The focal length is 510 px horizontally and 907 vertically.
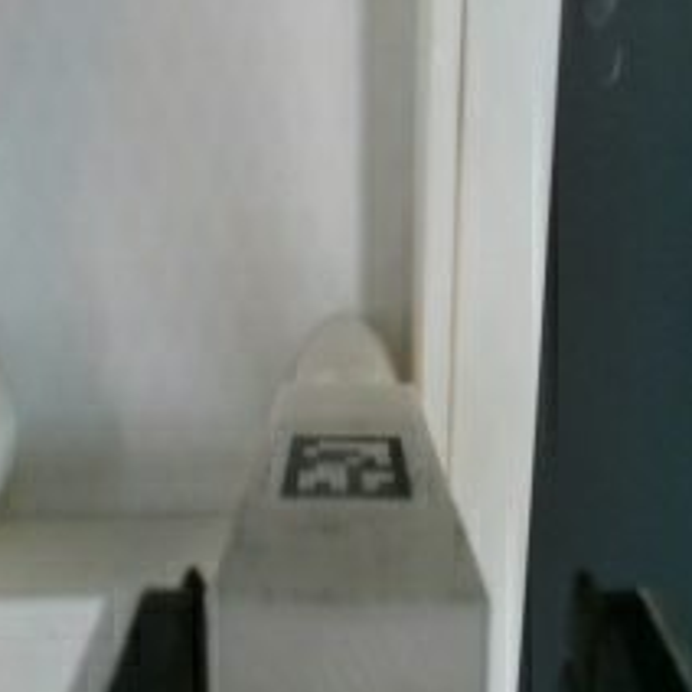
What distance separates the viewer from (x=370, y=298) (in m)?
0.153

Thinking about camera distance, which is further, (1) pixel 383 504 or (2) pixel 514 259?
(2) pixel 514 259

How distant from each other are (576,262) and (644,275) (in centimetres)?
2.1

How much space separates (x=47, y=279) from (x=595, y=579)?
180mm

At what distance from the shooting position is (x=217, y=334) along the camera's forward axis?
15.4 cm

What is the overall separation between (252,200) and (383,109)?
1.56 inches

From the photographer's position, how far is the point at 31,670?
145mm

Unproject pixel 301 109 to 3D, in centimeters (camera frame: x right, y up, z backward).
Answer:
(-1.2, 3.7, -14.3)

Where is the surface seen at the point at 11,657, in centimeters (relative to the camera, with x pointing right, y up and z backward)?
(-9.3, -4.9, -14.4)

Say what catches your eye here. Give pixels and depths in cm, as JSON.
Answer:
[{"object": "leg", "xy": [350, 478], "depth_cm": 8.6}]

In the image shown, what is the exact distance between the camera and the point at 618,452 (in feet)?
0.539

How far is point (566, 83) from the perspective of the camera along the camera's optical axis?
145 millimetres

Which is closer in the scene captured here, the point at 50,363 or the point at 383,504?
the point at 383,504

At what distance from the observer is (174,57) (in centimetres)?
14.1

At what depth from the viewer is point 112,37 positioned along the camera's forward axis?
140 millimetres

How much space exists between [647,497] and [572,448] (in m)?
0.028

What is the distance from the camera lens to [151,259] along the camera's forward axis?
0.150 metres
